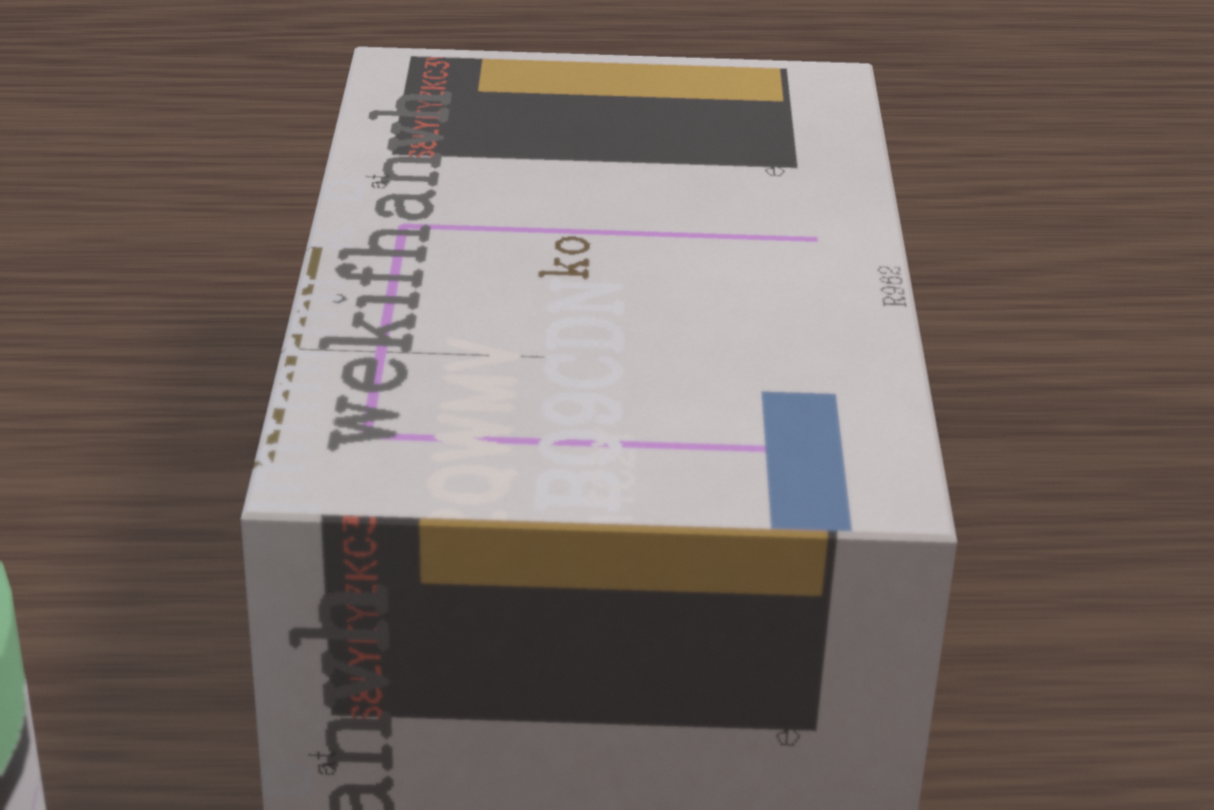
Is point <994, 321> nearer the camera than the box at pixel <599, 449>, or is it the reverse?
the box at pixel <599, 449>
How far away does point <714, 68> sit from the point where this was shot? Round it.
approx. 0.45 metres
Could you estimate how far point <537, 596> is from the camera? Round it.
approx. 0.34 metres
Estimate the distance from the camera to point <764, 417>. Round it.
approx. 0.35 metres
How far is point <994, 321> from the box at pixel <599, 449>? Round it.
approx. 0.19 metres
How far back from the lens is point <337, 584>? Round it.
approx. 0.33 metres
What's the camera's distance to point <637, 308>? Round it.
approx. 0.38 metres
how far away is point <48, 765> from the camera in this shot
Round it.
approx. 0.38 metres
